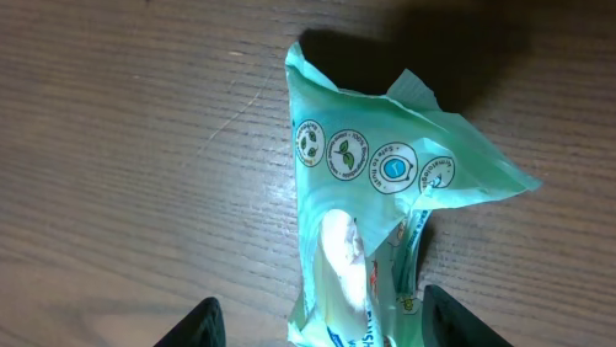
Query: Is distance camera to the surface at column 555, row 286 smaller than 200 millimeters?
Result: yes
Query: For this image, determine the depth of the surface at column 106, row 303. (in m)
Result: 0.221 meters
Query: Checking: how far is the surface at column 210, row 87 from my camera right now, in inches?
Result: 6.1 inches
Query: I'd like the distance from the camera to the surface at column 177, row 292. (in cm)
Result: 20.4 centimeters
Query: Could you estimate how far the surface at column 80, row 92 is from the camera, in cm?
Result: 16.9 centimeters
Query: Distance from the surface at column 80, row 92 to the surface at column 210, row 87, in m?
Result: 0.061 meters
